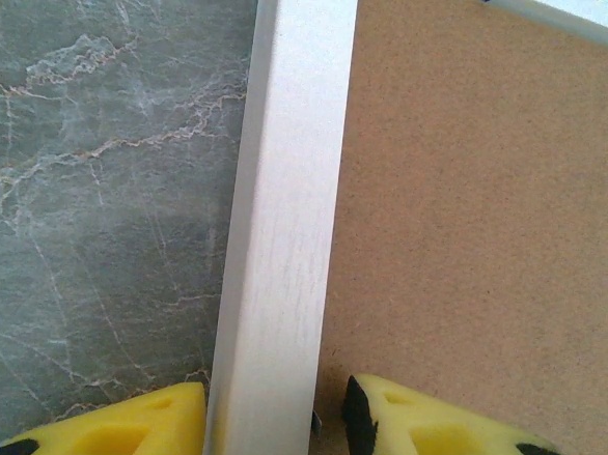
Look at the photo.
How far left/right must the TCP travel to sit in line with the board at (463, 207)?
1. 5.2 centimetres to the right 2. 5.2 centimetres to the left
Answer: 1.
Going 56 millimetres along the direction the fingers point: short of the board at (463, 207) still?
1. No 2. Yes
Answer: 1.
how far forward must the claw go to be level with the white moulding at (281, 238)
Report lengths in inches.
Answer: 0.2 inches.
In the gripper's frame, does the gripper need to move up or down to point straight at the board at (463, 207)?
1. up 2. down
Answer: 1.
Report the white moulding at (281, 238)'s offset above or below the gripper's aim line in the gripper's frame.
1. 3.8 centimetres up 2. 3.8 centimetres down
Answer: 1.
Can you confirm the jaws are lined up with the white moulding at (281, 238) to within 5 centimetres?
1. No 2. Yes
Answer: 2.
